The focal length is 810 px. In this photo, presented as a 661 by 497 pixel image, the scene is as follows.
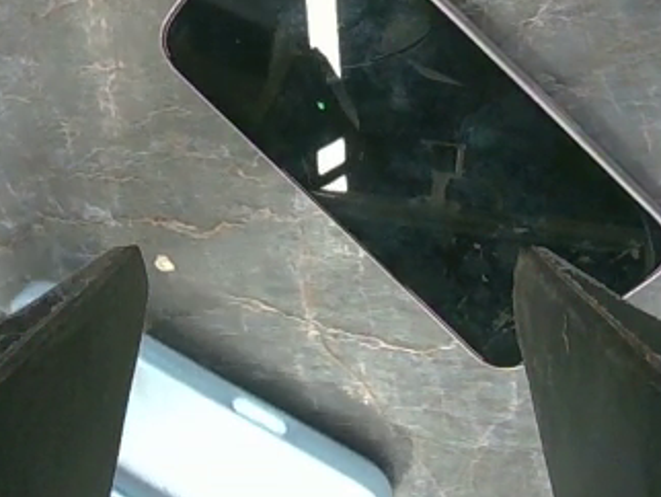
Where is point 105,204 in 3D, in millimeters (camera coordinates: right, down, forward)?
(-78, -16, 279)

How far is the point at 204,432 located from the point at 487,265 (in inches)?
4.96

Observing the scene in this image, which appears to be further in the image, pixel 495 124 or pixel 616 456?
pixel 495 124

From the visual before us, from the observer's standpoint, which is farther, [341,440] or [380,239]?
[341,440]

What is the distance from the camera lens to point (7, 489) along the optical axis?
3.59 inches

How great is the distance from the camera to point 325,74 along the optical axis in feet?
0.71

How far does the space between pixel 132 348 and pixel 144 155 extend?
0.13 m

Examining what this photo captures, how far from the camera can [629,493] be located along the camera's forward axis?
3.78 inches

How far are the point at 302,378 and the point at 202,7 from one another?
0.429ft

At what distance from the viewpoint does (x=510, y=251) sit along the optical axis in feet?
0.74

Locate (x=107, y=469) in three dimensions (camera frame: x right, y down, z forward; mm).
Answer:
(-35, 34, 130)

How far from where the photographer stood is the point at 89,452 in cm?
12.0

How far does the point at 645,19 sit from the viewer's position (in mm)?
192

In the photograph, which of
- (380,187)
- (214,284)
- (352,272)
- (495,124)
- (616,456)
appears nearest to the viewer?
(616,456)

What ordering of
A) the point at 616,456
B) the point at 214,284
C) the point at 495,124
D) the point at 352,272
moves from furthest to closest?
the point at 214,284
the point at 352,272
the point at 495,124
the point at 616,456

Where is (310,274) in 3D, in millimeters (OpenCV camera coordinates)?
(-6, 8, 262)

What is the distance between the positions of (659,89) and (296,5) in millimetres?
97

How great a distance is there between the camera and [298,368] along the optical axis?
28.1 centimetres

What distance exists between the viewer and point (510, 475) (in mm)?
270

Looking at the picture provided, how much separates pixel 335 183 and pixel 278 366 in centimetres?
8.0

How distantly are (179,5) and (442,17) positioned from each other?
0.08 meters

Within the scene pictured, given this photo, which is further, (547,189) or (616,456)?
(547,189)

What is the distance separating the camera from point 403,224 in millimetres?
232
